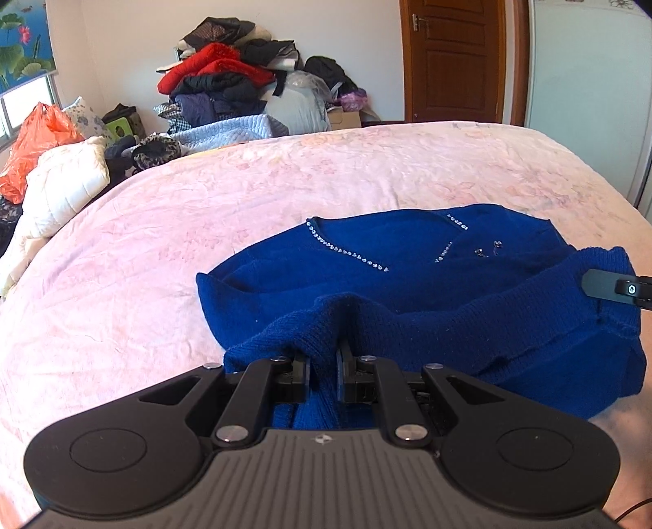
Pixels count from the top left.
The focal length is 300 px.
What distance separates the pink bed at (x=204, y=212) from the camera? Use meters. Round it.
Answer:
approximately 0.47 meters
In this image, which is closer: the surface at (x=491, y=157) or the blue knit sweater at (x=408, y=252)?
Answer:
the blue knit sweater at (x=408, y=252)
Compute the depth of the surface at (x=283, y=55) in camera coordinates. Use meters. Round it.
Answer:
approximately 1.61 meters
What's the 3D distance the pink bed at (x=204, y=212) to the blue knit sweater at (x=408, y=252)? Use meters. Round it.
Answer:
approximately 0.33 meters
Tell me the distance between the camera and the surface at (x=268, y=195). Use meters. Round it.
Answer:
approximately 0.48 meters
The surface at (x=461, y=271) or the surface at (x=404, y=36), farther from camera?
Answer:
the surface at (x=404, y=36)
